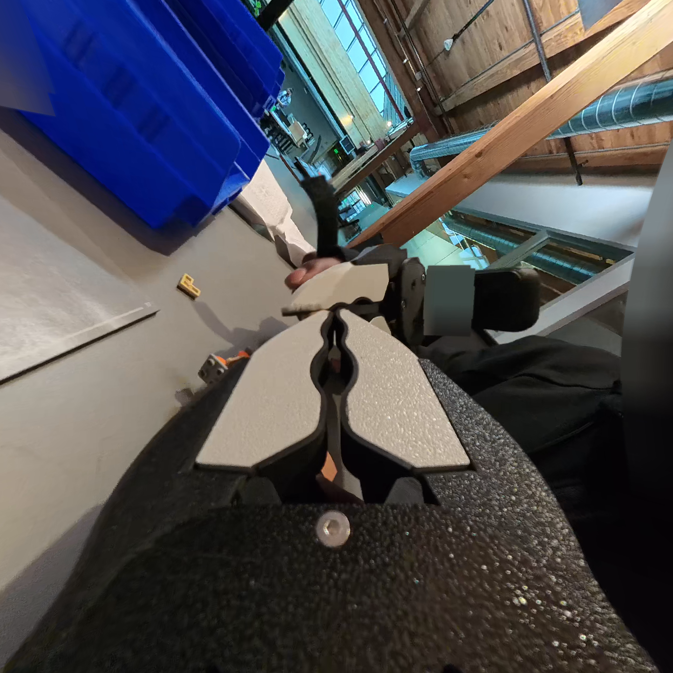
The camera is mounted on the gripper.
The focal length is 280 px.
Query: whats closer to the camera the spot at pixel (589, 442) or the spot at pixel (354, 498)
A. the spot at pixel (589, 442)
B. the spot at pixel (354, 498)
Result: B.
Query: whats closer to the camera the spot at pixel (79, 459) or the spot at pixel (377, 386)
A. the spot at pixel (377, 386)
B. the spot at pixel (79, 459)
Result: A.
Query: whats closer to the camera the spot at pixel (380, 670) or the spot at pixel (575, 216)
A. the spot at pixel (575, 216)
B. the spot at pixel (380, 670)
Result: B.
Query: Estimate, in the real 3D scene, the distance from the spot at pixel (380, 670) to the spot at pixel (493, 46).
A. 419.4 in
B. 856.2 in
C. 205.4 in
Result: C.
